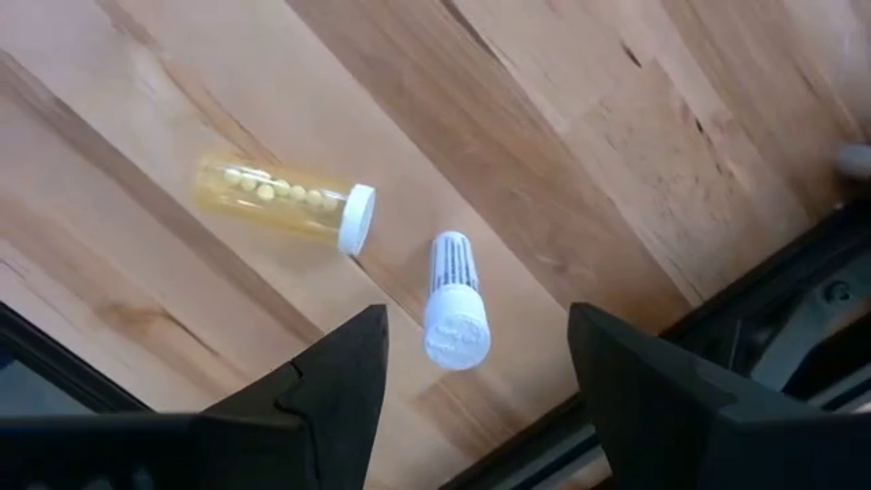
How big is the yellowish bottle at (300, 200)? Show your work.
Real span ≈ 7.0 cm
Endpoints: (199, 168), (369, 223)
Span in pixels = sqrt((369 - 199)^2 + (223 - 168)^2) = 179 px
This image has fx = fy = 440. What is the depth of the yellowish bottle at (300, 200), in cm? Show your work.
Distance from the camera = focal length * real span / span in pixels = 440 * 7.0 / 179 = 17.2 cm
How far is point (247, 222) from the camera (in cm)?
18.0
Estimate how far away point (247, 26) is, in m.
0.155
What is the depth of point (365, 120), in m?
0.167
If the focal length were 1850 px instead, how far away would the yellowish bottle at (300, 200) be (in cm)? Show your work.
Distance from the camera = focal length * real span / span in pixels = 1850 * 7.0 / 179 = 72.3 cm
